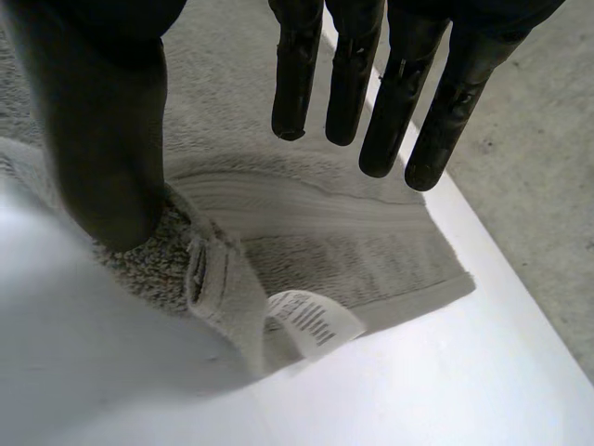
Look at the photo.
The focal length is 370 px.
camera to the spot at pixel (541,338) distance pls
(in centimeters) Tell me briefly.
Answer: Looking through the camera, the spot at pixel (541,338) is about 49.6 cm away.
Taking depth into account, what's the distance between the spot at pixel (574,74) and the spot at pixel (577,90), in centimeters? Tell me briefly.
Answer: Straight-line distance, the spot at pixel (574,74) to the spot at pixel (577,90): 2.2 cm.
Distance of the spot at pixel (577,90) from camera < 40 cm? (Y/N)
Answer: N
